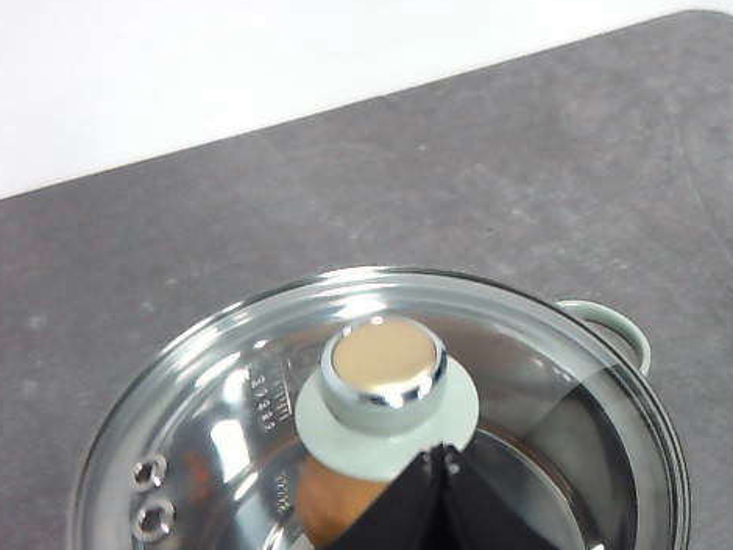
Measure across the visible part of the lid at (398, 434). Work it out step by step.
True size ≈ 24.3 cm
Edges: (95, 439), (672, 430)
Size in pixels = √((672 - 95)² + (439 - 430)²) = 577 px
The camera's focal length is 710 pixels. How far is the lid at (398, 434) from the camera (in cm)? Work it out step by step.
Distance from the camera = focal length × true size / size in pixels = 710 × 24.3 / 577 = 29.9 cm
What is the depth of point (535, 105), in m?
0.797
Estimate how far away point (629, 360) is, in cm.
32.7
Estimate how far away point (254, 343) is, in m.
0.347
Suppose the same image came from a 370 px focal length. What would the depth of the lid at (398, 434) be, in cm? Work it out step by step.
Distance from the camera = focal length × true size / size in pixels = 370 × 24.3 / 577 = 15.6 cm
